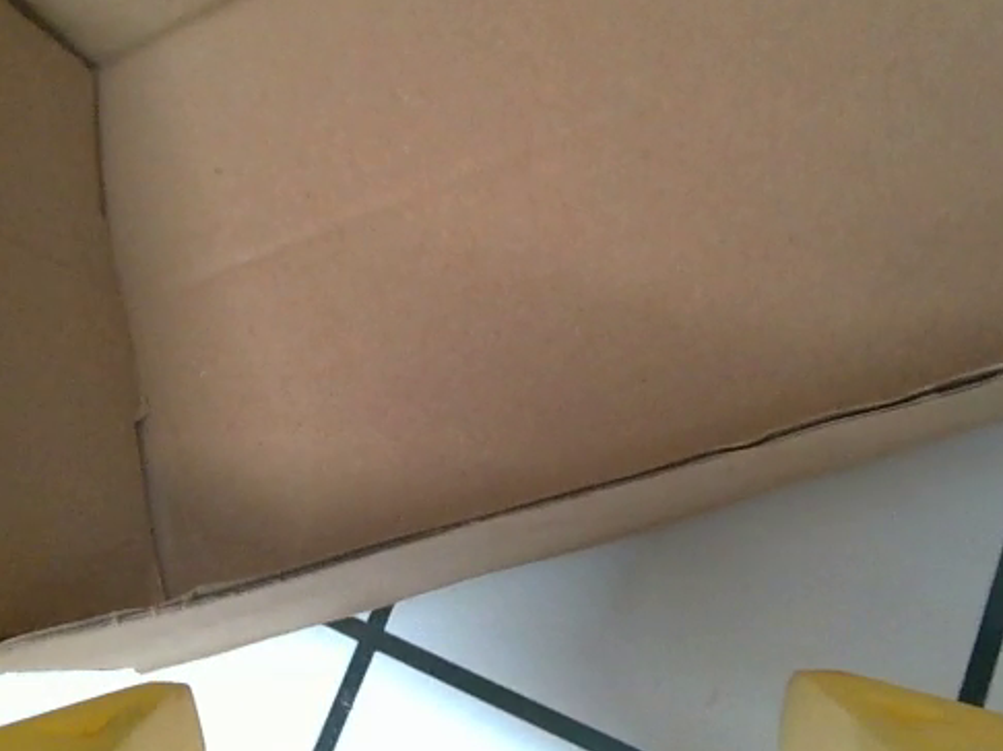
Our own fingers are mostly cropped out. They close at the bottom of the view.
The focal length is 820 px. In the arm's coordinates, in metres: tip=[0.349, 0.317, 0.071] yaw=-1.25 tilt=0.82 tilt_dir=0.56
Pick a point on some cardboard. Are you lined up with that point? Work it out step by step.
Cardboard: pixel (467, 248)
Spot straight below the gripper: (569, 712)
Offset right in the image ≈ -0.016 m
Offset up in the image ≈ 0.095 m
Image right, in the arm's axes = (cos(yaw), sin(yaw)) = (cos(-1.25), sin(-1.25)) = (0.315, -0.949)
Image up, in the arm's axes = (-sin(yaw), cos(yaw)) = (0.949, 0.315)
Move = offset right · image right + offset up · image up = -0.016 · (0.315, -0.949) + 0.095 · (0.949, 0.315) = (0.085, 0.045) m
Target = tip + move = (0.349, 0.317) + (0.085, 0.045) = (0.434, 0.362) m
Distance to move = √(0.085² + 0.045²) = 0.096 m
Lined up (within 0.02 m)? 0.096 ≥ 0.02, so no
